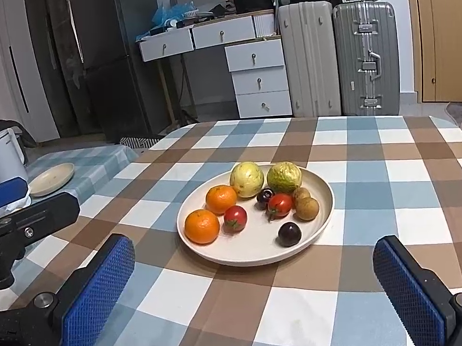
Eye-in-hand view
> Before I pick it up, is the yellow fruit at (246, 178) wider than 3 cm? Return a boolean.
true
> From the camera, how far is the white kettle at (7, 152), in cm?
82.8 cm
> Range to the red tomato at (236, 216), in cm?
34.7 cm
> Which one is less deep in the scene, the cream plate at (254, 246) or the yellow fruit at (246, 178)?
the cream plate
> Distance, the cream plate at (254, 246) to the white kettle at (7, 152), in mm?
1087 mm
